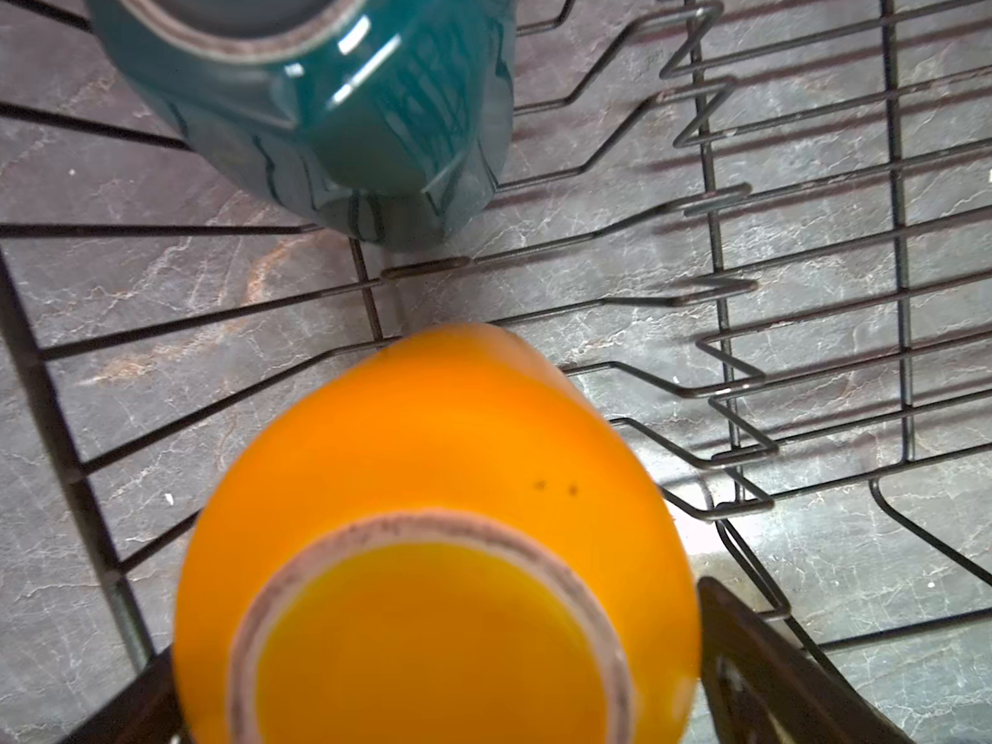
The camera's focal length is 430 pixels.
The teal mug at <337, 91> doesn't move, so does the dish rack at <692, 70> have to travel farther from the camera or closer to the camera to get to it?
Closer.

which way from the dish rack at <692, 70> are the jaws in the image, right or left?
Left.

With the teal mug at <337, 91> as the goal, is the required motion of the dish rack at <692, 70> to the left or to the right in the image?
Left.

